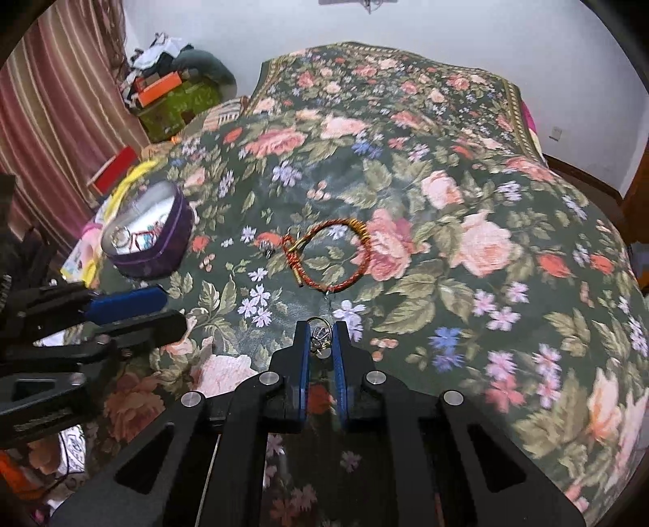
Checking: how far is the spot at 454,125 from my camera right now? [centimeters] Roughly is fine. I'd say 42 cm.
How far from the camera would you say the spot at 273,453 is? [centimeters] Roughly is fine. The camera is 10 cm from the spot at 273,453.
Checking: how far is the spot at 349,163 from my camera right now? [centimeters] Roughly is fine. I'd estimate 20 cm.
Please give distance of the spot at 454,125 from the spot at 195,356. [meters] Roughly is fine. Estimated: 0.59 m.
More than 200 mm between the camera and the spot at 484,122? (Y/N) Y.
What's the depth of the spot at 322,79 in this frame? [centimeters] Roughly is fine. Looks like 51 cm.
